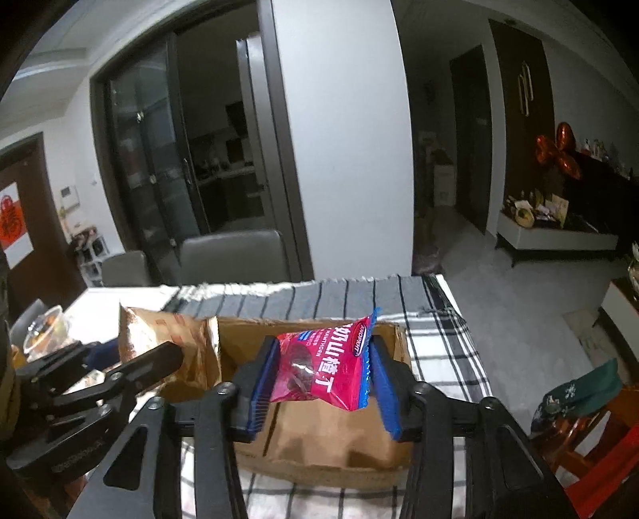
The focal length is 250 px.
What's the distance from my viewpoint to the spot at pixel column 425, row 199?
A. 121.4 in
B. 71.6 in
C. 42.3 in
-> A.
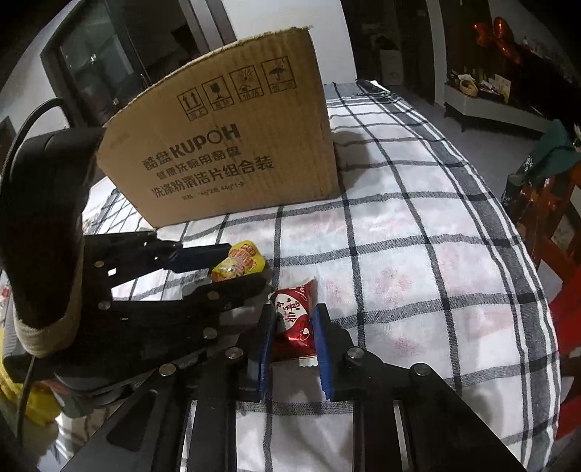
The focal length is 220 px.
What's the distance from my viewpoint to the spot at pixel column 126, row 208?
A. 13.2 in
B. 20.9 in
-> A.
